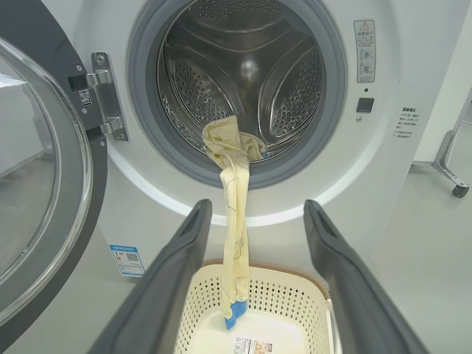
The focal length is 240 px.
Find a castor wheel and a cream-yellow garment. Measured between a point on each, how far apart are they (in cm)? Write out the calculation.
Castor wheel: at (459, 192), depth ~ 97.8 cm
Cream-yellow garment: at (236, 148), depth ~ 48.8 cm
Offset across the image ~ 90.3 cm
Depth offset = 97.8 - 48.8 = 49.0 cm
Total distance = sqrt(offset across the image**2 + depth offset**2) = sqrt(90.3**2 + 49.0**2) = 102.7 cm
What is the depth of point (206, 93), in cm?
47.0
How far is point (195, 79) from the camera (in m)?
0.449
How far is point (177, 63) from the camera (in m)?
0.429
